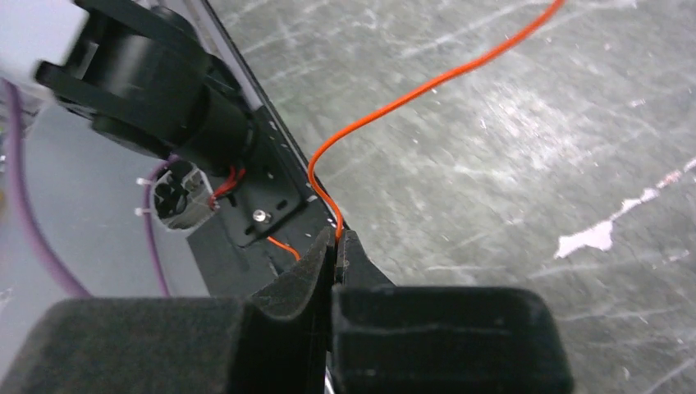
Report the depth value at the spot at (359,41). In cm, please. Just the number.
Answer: 32.5
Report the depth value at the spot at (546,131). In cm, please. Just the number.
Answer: 24.7
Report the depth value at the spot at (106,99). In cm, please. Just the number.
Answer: 19.9
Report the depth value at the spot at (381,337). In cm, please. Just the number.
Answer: 3.1
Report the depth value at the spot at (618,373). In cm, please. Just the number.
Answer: 19.8
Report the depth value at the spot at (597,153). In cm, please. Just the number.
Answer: 23.2
